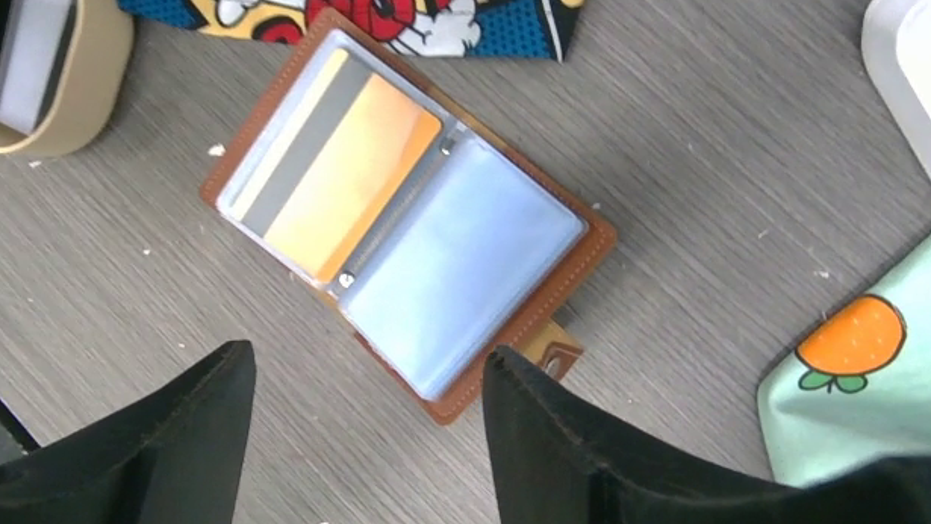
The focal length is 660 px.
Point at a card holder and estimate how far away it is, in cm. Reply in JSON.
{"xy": [409, 209], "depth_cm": 27.3}
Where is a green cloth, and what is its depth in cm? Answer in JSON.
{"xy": [893, 391], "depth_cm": 23.5}
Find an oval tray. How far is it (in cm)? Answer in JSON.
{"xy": [99, 58], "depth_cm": 28.6}
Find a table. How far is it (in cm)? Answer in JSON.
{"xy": [121, 300], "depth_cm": 33.0}
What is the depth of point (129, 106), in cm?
31.7
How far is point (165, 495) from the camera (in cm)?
8.8
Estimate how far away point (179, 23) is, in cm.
29.8
